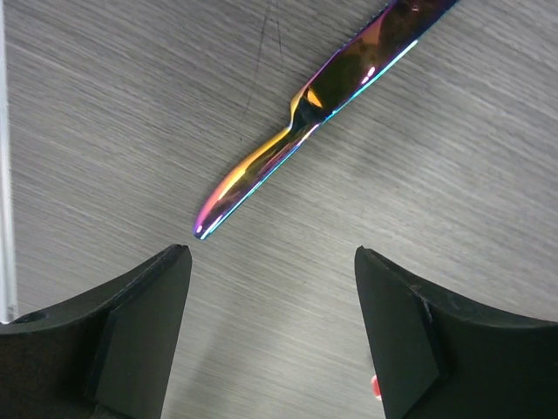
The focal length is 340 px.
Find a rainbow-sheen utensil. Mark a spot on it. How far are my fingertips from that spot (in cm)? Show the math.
Where the fingertips would meet: pixel (272, 253), depth ≈ 14.9 cm
Rainbow-sheen utensil: pixel (396, 30), depth ≈ 13.9 cm
Forward = object depth - fingertip depth = 13.9 - 14.9 = -1.0 cm
Right of the fingertips ≈ 5.1 cm
Down from the fingertips ≈ -9.3 cm
Total distance = √(forward² + right² + down²) = √((-1.0)² + 5.1² + (-9.3)²) = 10.7 cm
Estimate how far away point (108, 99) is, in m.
0.176
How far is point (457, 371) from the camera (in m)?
0.066
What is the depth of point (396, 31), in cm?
14.0
